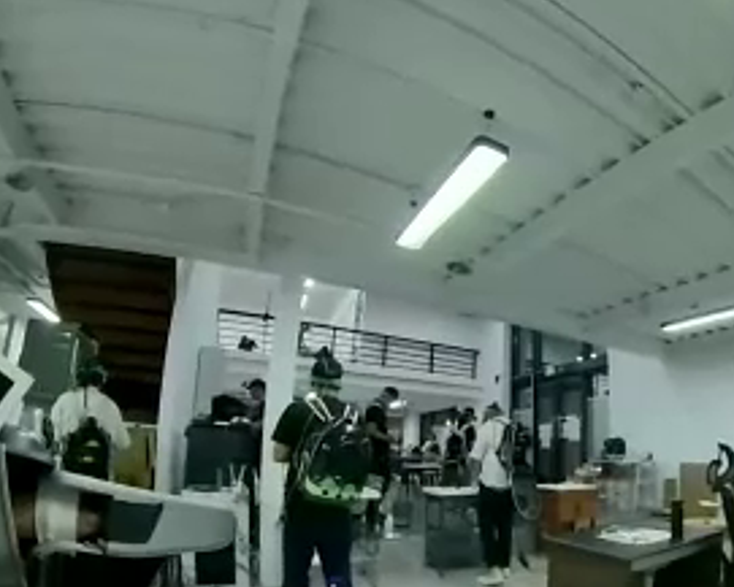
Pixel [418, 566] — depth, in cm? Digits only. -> 330.2
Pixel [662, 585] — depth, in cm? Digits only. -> 136.9
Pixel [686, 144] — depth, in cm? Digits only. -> 170.7
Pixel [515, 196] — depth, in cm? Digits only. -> 272.9
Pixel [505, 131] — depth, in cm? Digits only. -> 222.4
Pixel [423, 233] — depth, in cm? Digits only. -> 276.9
